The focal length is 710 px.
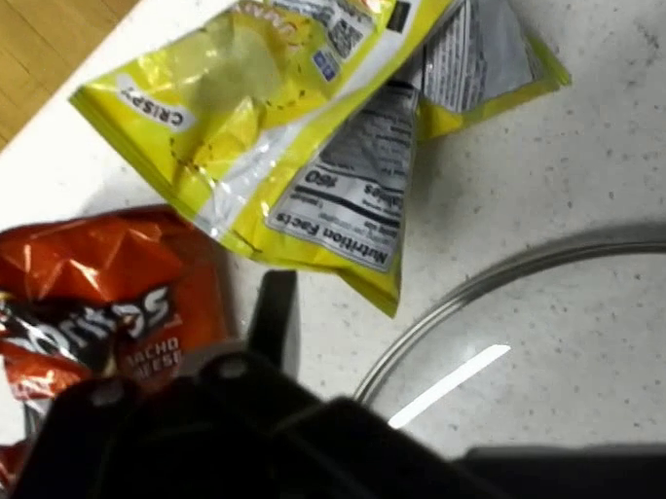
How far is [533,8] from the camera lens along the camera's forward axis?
0.264 metres

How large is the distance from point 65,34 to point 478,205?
1056mm

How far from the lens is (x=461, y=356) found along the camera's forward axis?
31.3 centimetres

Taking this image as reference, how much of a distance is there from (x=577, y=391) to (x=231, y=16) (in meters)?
0.217

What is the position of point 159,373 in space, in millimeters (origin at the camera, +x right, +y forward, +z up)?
(-70, 294, -50)

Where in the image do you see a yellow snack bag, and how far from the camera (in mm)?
[312,105], 225 mm

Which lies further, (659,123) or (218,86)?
(659,123)

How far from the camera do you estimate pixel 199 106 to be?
219 mm

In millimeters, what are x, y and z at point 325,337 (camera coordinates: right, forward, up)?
(-3, 316, -39)

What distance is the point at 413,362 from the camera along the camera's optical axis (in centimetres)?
31.6

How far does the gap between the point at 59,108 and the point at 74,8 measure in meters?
0.963

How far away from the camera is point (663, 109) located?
0.271 meters

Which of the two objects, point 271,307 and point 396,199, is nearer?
point 271,307

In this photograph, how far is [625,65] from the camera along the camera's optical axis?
26.8cm

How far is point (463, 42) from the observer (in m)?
0.225

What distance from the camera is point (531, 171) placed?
0.932ft

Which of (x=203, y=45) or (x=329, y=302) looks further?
(x=329, y=302)

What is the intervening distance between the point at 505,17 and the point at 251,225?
0.112m

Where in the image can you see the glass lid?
[555, 358]
